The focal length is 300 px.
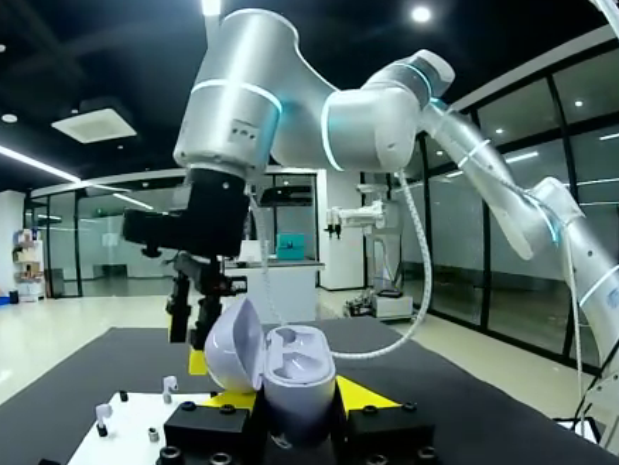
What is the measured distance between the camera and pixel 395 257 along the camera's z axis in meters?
3.281

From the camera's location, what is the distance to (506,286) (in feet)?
7.501

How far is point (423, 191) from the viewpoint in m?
3.744

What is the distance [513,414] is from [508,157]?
2.959 meters

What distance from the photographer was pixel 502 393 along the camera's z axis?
0.926 ft

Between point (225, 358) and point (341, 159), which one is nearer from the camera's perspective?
point (225, 358)

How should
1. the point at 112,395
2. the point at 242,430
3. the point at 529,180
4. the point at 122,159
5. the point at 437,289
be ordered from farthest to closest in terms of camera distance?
the point at 122,159 → the point at 437,289 → the point at 529,180 → the point at 112,395 → the point at 242,430

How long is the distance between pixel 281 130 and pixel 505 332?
2779 mm

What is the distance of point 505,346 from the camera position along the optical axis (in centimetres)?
193.3

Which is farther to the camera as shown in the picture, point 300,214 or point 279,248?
point 300,214

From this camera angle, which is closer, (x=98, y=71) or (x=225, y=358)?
(x=225, y=358)

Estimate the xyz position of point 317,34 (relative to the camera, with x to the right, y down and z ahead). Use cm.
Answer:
(7.1, -182.5, 229.3)

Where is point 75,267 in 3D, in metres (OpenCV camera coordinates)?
(-4.576, 0.531, 4.486)

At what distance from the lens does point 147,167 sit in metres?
5.161

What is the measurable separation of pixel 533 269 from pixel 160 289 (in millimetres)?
5295

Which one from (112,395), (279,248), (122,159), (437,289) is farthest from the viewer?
(122,159)

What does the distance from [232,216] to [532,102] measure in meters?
2.840

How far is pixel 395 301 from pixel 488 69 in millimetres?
2649

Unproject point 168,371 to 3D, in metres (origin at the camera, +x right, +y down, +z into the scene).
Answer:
(-0.222, 0.211, 0.392)

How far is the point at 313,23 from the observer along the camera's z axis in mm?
2141

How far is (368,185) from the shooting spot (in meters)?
4.259

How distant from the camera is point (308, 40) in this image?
2383 mm

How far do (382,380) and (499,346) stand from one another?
7.384 feet
